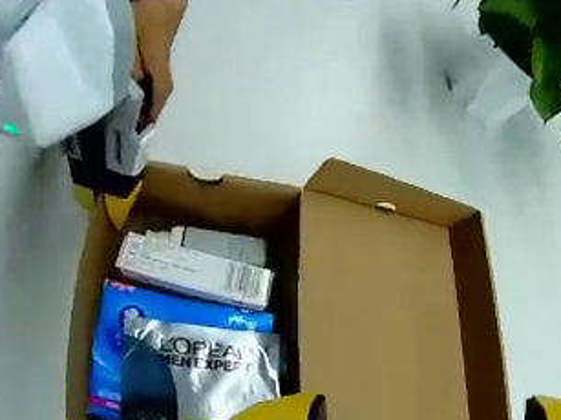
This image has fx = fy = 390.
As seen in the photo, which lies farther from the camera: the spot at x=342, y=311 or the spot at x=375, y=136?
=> The spot at x=375, y=136 is further away.
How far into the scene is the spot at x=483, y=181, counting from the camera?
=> The depth is 0.488m.
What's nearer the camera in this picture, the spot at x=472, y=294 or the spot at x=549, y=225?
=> Going with the spot at x=472, y=294.
